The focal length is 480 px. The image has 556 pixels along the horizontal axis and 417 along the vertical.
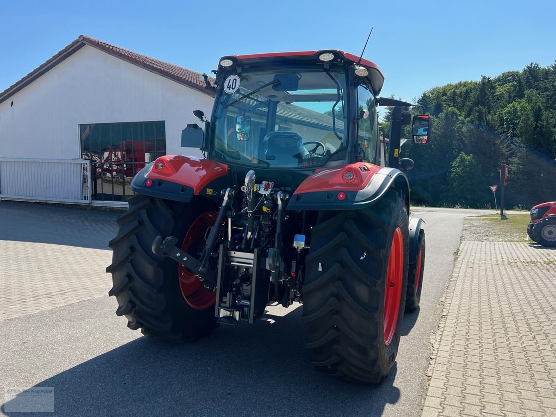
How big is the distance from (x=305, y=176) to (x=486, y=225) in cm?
1828

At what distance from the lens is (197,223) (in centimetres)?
419

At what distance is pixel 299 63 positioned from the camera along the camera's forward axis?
157 inches

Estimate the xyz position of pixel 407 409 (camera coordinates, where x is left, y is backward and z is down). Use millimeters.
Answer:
(-879, -3245, 1360)

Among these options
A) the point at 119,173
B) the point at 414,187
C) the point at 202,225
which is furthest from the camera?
the point at 414,187

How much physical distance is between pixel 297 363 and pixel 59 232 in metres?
9.27

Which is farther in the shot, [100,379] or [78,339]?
[78,339]

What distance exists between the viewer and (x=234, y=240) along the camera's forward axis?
3736mm

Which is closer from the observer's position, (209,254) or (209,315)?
(209,254)

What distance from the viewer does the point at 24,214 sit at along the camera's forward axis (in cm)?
1450

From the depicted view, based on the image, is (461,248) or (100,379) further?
(461,248)

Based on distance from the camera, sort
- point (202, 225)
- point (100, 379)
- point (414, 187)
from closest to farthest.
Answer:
point (100, 379), point (202, 225), point (414, 187)

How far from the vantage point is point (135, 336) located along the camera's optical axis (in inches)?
177

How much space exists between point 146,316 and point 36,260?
214 inches

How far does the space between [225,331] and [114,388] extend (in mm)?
1448

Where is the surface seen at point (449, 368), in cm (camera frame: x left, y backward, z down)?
(-143, -400, 134)

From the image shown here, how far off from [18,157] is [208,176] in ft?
52.1

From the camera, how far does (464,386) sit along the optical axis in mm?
3644

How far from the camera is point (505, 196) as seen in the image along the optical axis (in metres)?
63.3

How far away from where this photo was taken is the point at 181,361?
12.7 feet

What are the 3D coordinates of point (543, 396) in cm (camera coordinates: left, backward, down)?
(-195, -349, 138)

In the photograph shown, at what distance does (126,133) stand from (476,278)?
1154cm

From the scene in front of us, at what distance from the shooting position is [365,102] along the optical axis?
14.0 ft
